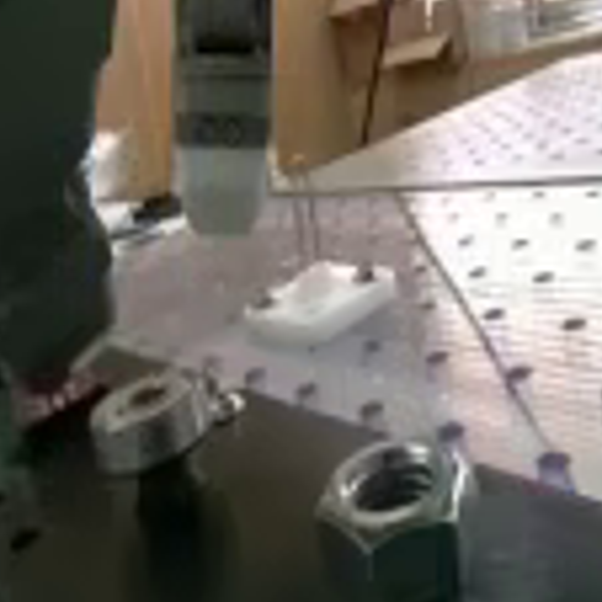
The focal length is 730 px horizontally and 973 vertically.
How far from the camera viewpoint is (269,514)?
0.139 m

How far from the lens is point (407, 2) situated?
10.441 feet

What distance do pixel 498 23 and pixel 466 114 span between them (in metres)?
2.412

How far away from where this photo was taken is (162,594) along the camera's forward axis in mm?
127

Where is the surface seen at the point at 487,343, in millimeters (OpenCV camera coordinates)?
(48, 8, 190)

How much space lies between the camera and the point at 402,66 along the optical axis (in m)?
3.145

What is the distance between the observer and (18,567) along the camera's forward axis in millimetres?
147

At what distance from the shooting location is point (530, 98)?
0.553 metres

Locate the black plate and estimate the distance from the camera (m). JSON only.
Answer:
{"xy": [588, 599], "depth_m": 0.099}

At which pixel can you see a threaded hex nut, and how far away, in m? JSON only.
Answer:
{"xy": [396, 519], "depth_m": 0.088}

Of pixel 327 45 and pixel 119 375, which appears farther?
pixel 327 45

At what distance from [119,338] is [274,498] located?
16.0 cm

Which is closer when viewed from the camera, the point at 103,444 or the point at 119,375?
the point at 103,444

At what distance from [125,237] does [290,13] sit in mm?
2545

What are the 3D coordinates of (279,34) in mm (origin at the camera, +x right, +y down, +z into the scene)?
(-97, -911, 3238)

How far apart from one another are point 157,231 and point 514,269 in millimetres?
710

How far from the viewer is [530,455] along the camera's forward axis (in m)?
0.141

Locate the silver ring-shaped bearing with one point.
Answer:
(146,423)

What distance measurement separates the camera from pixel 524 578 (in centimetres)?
10.6
